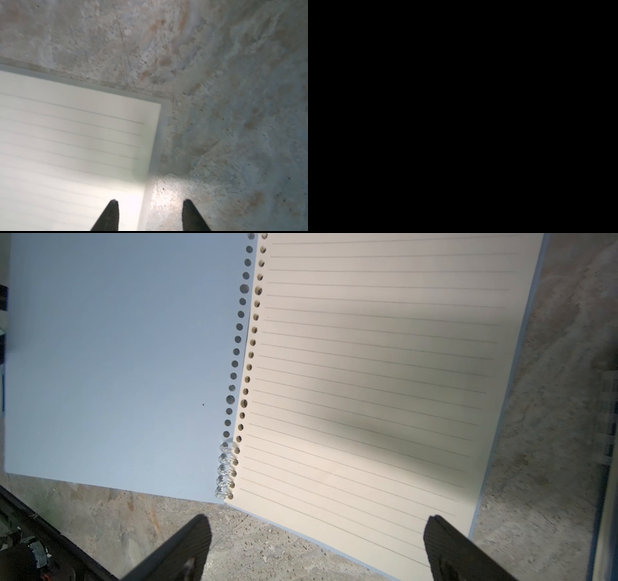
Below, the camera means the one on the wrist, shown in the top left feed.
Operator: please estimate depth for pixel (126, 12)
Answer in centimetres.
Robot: approximately 11.2 centimetres
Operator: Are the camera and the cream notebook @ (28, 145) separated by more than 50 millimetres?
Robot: yes
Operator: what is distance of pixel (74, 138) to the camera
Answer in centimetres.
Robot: approximately 12.0 centimetres
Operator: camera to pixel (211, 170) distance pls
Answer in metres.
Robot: approximately 0.122 metres
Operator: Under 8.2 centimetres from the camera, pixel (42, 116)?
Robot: no
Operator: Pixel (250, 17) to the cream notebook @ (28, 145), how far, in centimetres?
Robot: approximately 19.1 centimetres
